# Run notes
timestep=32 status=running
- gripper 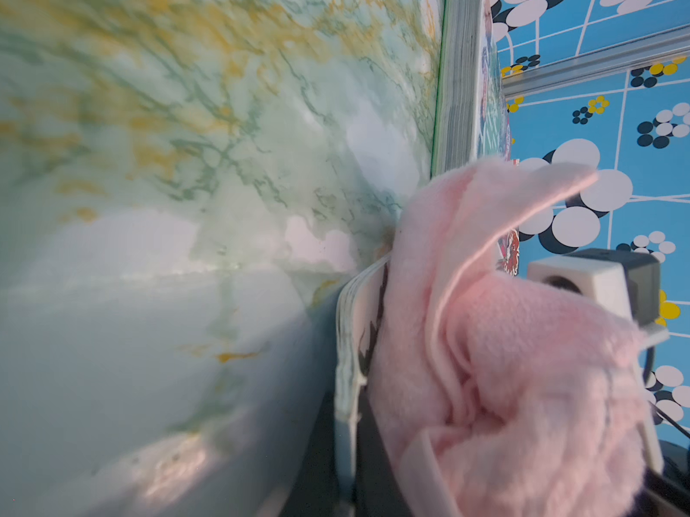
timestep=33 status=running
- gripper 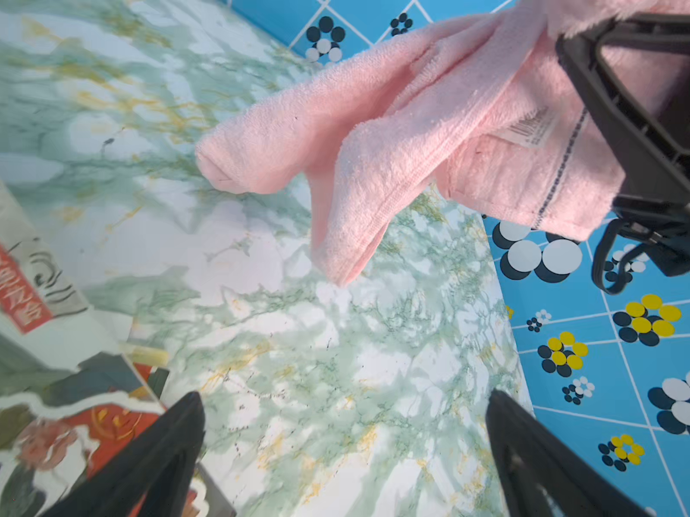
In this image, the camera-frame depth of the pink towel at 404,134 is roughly 16 cm.
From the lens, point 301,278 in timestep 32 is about 10 cm away.
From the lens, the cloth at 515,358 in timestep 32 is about 8 cm away.
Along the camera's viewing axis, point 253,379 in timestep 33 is 28 cm out.
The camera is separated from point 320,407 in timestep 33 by 31 cm.
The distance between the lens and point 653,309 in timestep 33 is 59 cm.
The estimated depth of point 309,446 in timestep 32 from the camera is 7 cm.
